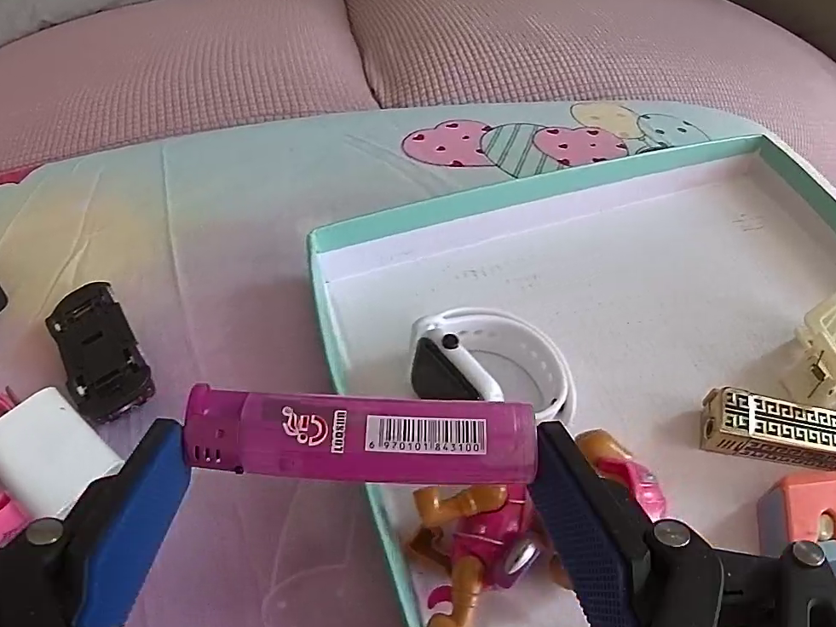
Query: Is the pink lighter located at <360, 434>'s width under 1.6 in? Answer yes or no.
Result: Yes.
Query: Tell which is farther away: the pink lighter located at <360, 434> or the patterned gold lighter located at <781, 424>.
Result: The patterned gold lighter.
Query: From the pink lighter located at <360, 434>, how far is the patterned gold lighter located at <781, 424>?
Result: 16.6 cm.
